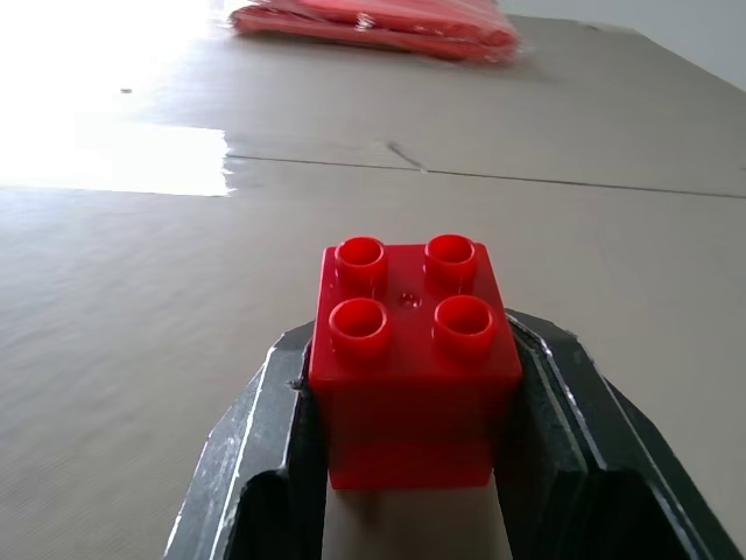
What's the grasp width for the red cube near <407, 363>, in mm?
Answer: It measures about 31 mm.
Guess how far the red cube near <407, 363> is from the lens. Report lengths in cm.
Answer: It's 6.7 cm away.
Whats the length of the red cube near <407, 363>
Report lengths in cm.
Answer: It's 4.5 cm long.
